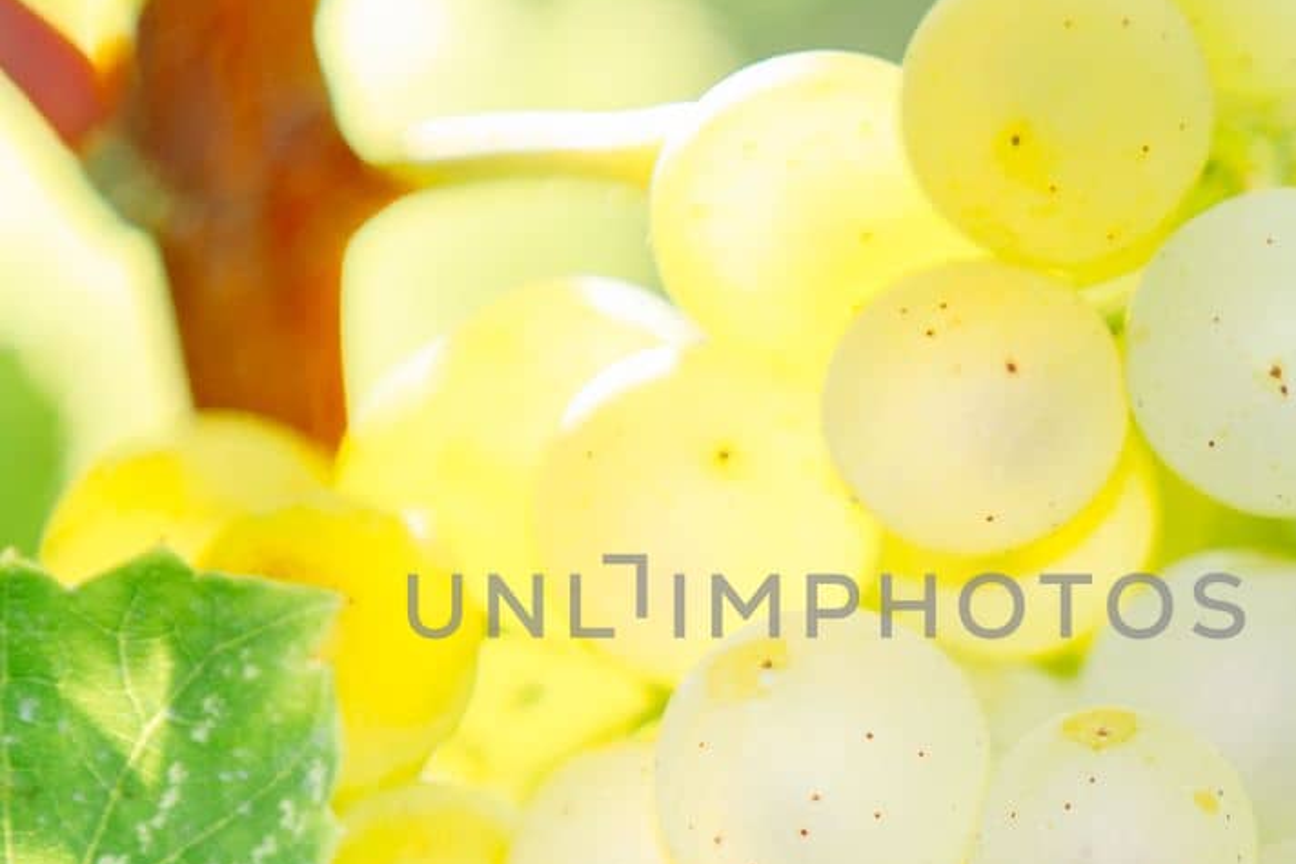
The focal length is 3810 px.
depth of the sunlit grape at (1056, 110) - 6.3 inches.
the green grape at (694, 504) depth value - 6.6 inches.
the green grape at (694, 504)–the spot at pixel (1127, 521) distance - 0.8 inches.
